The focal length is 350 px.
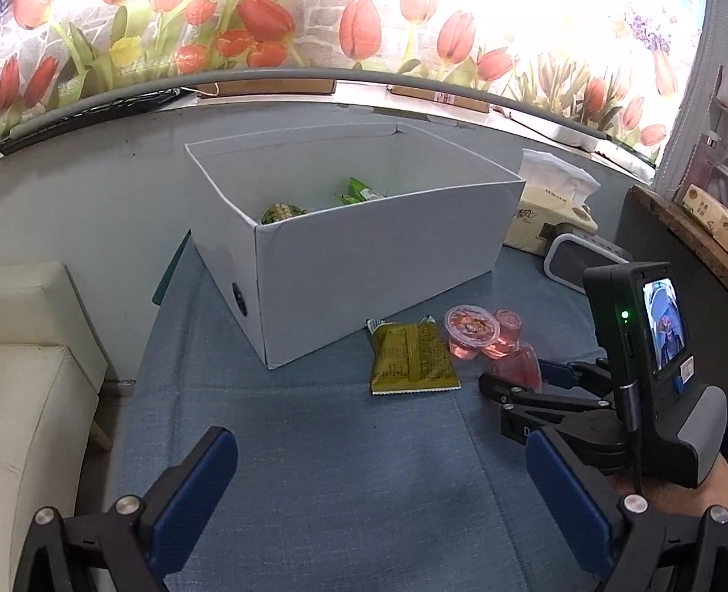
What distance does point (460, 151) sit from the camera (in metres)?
0.383

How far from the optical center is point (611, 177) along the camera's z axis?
595 mm

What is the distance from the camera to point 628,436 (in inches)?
4.80

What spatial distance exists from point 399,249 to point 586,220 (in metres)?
0.314

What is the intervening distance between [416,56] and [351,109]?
130 millimetres

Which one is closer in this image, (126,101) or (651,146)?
(126,101)

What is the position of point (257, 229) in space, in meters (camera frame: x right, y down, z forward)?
(-0.057, -0.036, 0.178)

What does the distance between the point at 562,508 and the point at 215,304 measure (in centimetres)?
30.2

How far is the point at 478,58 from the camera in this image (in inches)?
17.33

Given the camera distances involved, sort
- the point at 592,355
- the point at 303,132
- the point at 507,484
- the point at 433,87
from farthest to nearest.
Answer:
the point at 433,87
the point at 303,132
the point at 592,355
the point at 507,484

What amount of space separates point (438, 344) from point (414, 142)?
0.970 feet

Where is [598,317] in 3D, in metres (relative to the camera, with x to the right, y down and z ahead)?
(0.112, 0.008, 0.141)

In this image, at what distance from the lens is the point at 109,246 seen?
1.790 feet

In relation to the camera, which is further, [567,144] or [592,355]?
[567,144]

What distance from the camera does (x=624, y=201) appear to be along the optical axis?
0.637 m

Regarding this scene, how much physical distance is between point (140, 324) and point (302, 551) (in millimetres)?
713

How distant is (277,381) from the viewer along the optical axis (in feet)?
0.814

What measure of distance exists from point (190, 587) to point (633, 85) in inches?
38.54

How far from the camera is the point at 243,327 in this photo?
266mm

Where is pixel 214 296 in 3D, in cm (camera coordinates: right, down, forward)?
(-14.0, -0.1, 30.8)

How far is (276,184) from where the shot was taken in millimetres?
386

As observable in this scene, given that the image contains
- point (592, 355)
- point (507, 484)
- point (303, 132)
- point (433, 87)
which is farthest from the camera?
point (433, 87)

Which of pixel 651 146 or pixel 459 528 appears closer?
pixel 459 528
